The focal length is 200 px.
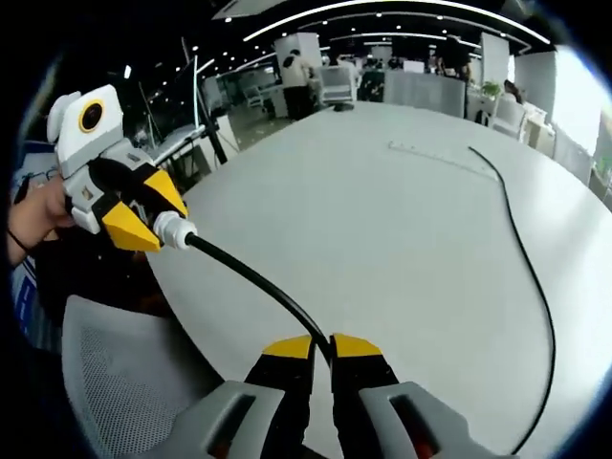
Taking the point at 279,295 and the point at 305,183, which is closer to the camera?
the point at 279,295

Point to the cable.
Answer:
[251,279]

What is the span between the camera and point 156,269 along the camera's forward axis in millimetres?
317

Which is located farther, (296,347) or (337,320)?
(337,320)

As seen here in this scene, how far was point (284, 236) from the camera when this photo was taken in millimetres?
311

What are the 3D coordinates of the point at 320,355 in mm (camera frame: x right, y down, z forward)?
(6, 121, 184)

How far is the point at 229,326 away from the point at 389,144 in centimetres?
54.2

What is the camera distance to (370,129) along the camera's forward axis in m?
0.585

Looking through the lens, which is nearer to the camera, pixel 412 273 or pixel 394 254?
pixel 412 273

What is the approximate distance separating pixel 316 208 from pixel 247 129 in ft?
13.530

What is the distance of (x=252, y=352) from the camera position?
0.642 feet

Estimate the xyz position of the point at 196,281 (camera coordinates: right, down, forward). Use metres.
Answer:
(-0.190, 0.070, 0.280)

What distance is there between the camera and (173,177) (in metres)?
1.450

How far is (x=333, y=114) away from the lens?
2.561 feet

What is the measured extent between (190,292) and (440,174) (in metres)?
0.520

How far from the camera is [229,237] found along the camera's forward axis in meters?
0.334

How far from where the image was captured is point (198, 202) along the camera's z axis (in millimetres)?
451

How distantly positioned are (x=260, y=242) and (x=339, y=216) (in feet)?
0.433

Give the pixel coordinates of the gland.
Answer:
(175, 232)
